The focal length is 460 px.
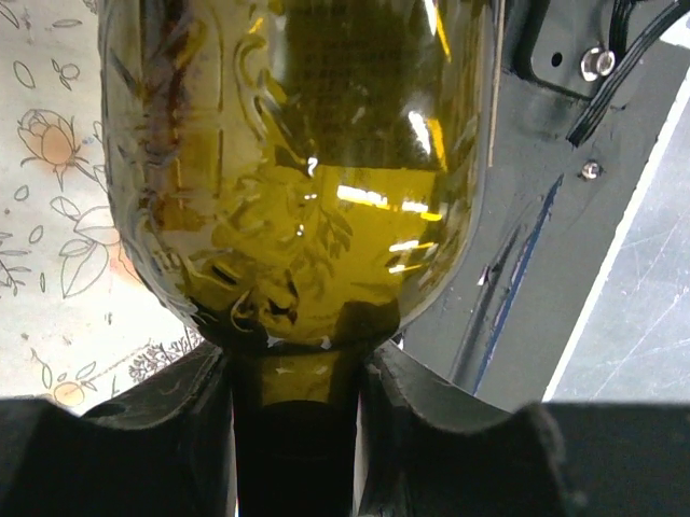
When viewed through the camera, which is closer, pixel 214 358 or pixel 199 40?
pixel 199 40

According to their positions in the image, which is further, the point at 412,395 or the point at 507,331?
the point at 507,331

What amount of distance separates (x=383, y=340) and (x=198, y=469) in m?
0.046

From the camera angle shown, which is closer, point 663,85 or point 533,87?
point 533,87

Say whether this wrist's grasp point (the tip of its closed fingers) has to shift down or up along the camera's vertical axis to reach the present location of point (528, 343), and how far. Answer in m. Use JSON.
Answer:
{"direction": "down", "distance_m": 0.030}

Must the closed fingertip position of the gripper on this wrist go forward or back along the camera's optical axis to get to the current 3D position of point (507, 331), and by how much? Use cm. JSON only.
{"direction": "forward", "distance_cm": 12.3}

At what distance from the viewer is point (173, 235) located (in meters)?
0.083

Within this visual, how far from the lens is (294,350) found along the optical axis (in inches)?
3.61

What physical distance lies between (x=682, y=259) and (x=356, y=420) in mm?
297

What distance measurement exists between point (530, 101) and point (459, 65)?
161 millimetres

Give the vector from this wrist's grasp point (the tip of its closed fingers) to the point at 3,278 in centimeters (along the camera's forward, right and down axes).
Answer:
(1.2, -11.2, -1.3)

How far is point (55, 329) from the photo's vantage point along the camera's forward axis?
0.174m

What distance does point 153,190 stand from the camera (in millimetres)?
81

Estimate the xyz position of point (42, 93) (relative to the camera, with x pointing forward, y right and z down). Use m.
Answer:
(0.147, -0.101, -0.055)

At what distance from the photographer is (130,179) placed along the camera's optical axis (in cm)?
8.3

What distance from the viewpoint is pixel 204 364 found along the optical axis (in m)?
0.093

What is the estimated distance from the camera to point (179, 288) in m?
0.087

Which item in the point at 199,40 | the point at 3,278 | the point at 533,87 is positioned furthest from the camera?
the point at 533,87

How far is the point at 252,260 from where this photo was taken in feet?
0.269

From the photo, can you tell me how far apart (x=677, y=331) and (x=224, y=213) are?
0.368m

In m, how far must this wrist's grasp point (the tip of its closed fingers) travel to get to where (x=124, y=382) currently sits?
0.100

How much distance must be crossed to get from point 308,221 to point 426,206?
0.072 ft

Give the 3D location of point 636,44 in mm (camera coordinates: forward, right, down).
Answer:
(220, 132, -97)

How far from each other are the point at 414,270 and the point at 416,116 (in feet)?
0.092

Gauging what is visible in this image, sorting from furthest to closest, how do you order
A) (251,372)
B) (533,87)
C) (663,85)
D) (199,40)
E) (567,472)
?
(663,85) > (533,87) > (251,372) > (199,40) > (567,472)

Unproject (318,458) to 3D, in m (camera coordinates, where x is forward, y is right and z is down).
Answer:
(0.104, -0.006, 0.045)

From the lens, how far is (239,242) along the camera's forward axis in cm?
8.1
